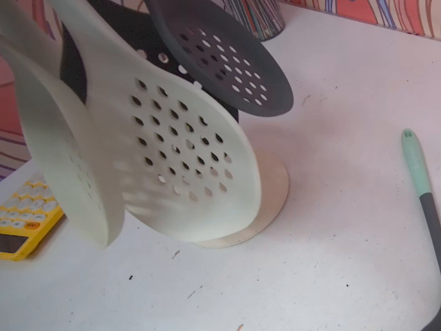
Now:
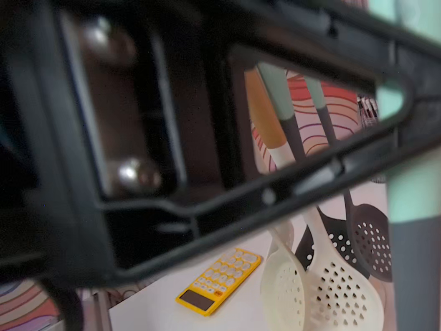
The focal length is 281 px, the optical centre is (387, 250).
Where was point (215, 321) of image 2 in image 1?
[38, 264]
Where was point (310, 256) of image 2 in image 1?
[85, 72]
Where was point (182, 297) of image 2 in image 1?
out of view
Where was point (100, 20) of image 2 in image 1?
out of view
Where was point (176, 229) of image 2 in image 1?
moved
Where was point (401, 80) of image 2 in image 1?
moved
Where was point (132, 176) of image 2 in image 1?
out of view
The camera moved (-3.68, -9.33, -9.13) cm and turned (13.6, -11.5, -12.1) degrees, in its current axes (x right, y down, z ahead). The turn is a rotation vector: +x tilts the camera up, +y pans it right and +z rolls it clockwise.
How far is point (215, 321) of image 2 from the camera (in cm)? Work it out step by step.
In image 1: (38, 264)
Lens distortion: small
With the camera's turn undone = (38, 264) rotated by (-13.6, 11.5, 12.1) degrees = (149, 267)
Parallax in x = 149 - 215 = -66 px
Pixels from centre = 149 - 387 = -238 px
Depth = (focal length * move right - pixels from centre * move ahead) / parallax = (281 * (-3.68) - (-238) * (-9.13)) / (-66) = (-1034.08 - 2172.94) / (-66) = -3207.02 / (-66) = 48.6 cm
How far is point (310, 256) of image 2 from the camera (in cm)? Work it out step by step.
In image 1: (85, 72)
Lens distortion: small, but non-square pixels can throw off triangulation
Estimated depth ~ 31.5 cm
